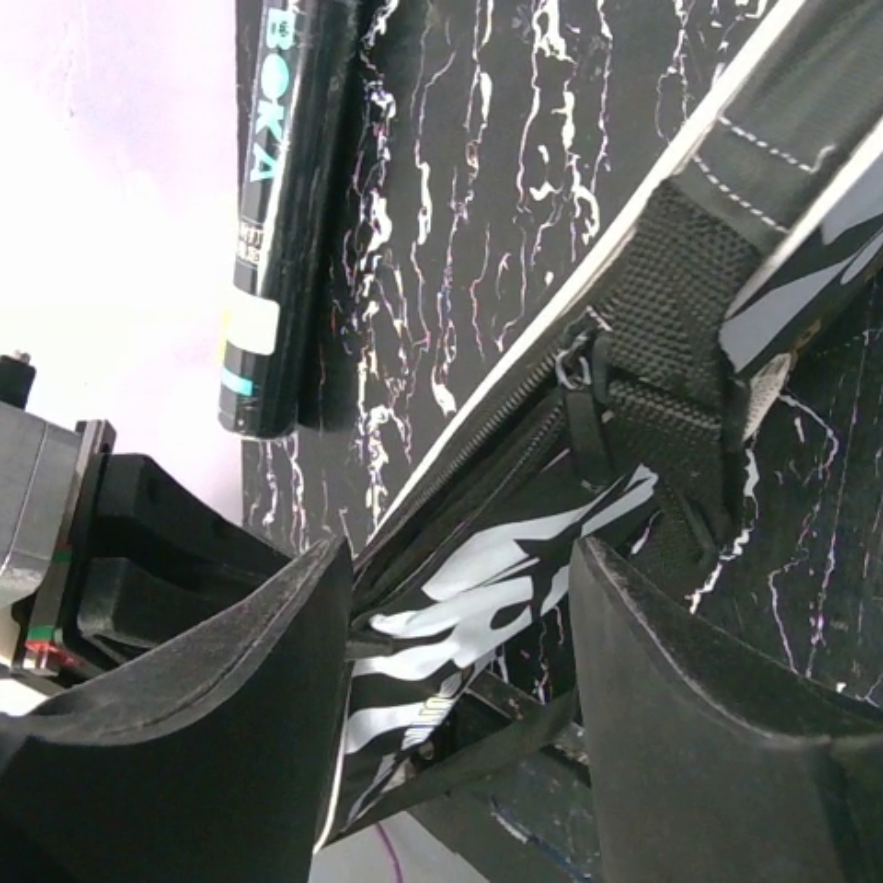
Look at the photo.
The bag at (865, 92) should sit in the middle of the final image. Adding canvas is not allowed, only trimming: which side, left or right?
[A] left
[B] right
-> A
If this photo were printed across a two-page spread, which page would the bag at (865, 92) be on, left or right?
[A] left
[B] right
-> B
